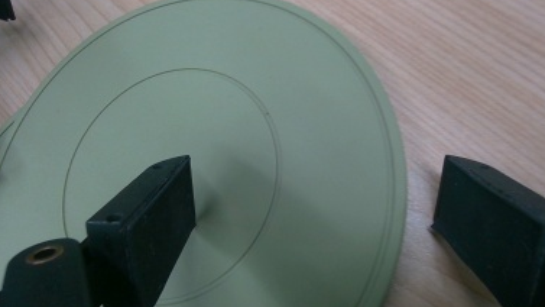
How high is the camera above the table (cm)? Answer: 11.3 cm
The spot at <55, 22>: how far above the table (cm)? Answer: 0.0 cm
